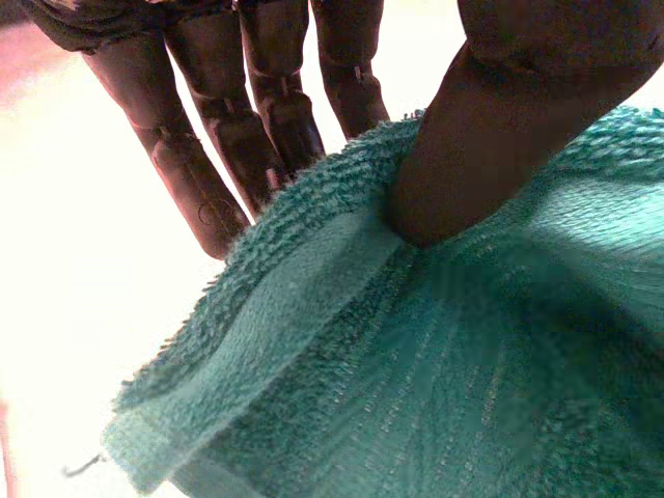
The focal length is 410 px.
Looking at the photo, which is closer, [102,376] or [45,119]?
[102,376]

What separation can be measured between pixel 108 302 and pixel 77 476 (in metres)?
0.269

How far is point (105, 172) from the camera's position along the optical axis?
2.733ft

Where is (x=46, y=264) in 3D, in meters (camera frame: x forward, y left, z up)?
(0.742, 0.527, -0.021)

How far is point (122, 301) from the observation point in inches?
27.89

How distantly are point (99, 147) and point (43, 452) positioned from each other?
0.589 meters

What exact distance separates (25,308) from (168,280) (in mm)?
247

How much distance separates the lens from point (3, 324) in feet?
2.253

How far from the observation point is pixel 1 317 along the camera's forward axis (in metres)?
0.692

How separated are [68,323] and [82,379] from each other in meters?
0.106

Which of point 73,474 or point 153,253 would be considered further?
point 153,253

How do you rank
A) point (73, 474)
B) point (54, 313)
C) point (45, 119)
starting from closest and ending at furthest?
point (73, 474) → point (54, 313) → point (45, 119)

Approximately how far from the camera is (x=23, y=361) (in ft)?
2.159

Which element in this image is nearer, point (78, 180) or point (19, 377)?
point (19, 377)

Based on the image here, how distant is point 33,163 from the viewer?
848 millimetres

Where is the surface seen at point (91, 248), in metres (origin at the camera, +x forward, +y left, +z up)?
(0.759, 0.452, 0.007)

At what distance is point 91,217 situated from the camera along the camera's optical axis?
0.785 meters

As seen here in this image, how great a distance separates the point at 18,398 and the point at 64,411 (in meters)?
0.081

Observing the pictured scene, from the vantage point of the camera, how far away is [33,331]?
683 mm

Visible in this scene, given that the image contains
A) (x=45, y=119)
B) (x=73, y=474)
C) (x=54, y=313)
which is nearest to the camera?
(x=73, y=474)

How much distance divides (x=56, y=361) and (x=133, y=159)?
0.421 m

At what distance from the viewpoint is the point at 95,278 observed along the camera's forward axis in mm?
730

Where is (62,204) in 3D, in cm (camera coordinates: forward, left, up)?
(80.0, 53.6, 9.4)
